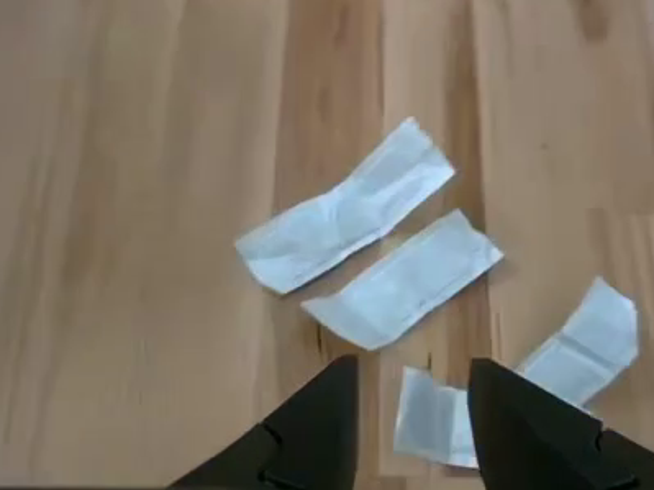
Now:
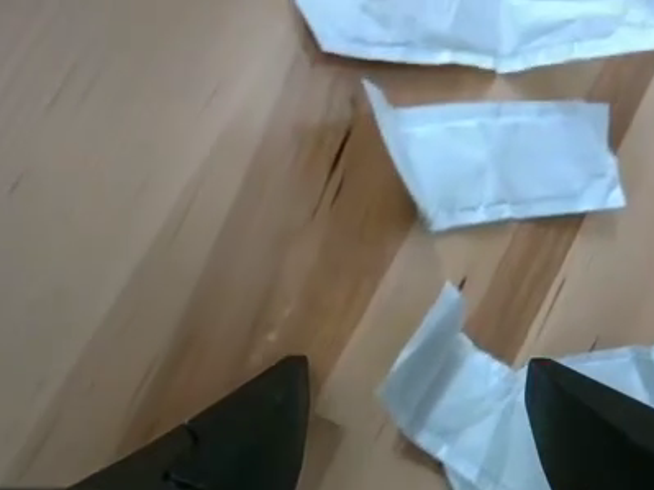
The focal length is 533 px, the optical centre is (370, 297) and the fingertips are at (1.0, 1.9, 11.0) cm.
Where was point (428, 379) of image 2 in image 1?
[437, 423]
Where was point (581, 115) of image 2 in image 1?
[444, 225]
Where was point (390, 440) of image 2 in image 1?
[438, 470]
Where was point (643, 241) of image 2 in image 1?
[542, 262]
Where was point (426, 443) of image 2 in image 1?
[459, 461]
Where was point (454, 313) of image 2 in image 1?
[423, 381]
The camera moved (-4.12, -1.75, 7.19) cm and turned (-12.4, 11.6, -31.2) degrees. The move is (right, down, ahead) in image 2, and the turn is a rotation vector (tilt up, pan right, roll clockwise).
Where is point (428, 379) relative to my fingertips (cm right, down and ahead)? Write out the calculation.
In image 1: (437, 423)
Lens distortion: small
Corrected for the turn = (437, 423) rotated by (12.4, -11.6, 31.2) degrees = (290, 298)
Parallax in x = 290 − 428 = -138 px
Pixels from centre = 290 − 370 = -80 px
Depth = (focal length × move right − pixels from centre × move ahead) ÷ parallax = (533 × (-4.12) − (-80) × 7.19) ÷ (-138) = (-2195.96 − (-575.2)) ÷ (-138) = -1620.76 ÷ (-138) = 11.7 cm
Right of the camera = (x − centre x) × depth ÷ focal length = (428 − 370) × 11.7 ÷ 533 = 1.3 cm
Down from the camera = (y − centre y) × depth ÷ focal length = (379 − 297) × 11.7 ÷ 533 = 1.8 cm
From the fingertips = (right, down, depth) − fingertips = (1.3, 1.8, 11.7) − (1.0, 1.9, 11.0) = (0.3, -0.1, 0.7) cm
Would the fingertips close on that exact spot? maybe
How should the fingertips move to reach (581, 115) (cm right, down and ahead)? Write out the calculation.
In image 1: (444, 225)
Lens distortion: small
Corrected for the turn = (444, 225) rotated by (12.4, -11.6, 31.2) degrees = (400, 132)
Parallax in x = 400 − 581 = -181 px
Pixels from centre = 400 − 370 = 30 px
Depth = (focal length × move right − pixels from centre × move ahead) ÷ parallax = (533 × (-4.12) − 30 × 7.19) ÷ (-181) = (-2195.96 − 215.7) ÷ (-181) = -2411.66 ÷ (-181) = 13.3 cm
Right of the camera = (x − centre x) × depth ÷ focal length = (581 − 370) × 13.3 ÷ 533 = 5.3 cm
Down from the camera = (y − centre y) × depth ÷ focal length = (115 − 297) × 13.3 ÷ 533 = -4.5 cm
From the fingertips = (right, down, depth) − fingertips = (5.3, -4.5, 13.3) − (1.0, 1.9, 11.0) = (4.3, -6.4, 2.3) cm
Would the fingertips close on that exact spot? no
